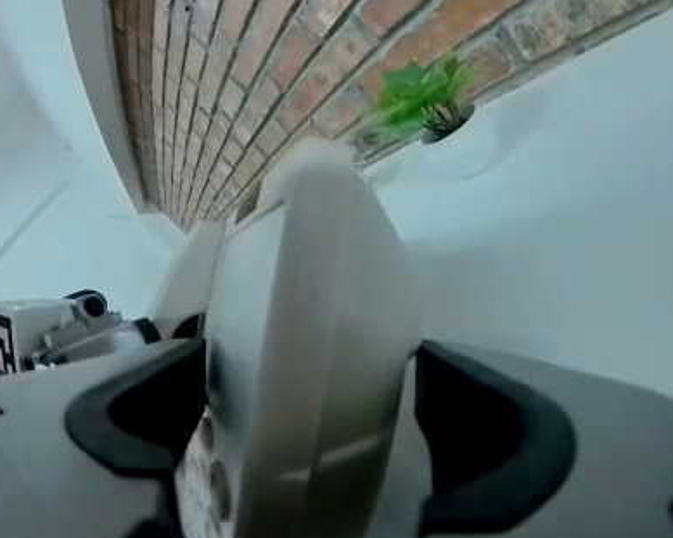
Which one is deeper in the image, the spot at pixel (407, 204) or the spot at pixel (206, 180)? The spot at pixel (206, 180).
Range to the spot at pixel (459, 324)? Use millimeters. ~130 millimetres.
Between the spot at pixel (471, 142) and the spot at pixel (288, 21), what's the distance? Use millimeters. ~297 millimetres.
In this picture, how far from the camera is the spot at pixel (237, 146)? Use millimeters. ~550 millimetres.
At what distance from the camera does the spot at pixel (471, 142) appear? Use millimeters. ~162 millimetres.
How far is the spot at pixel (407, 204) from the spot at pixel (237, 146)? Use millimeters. ~489 millimetres.
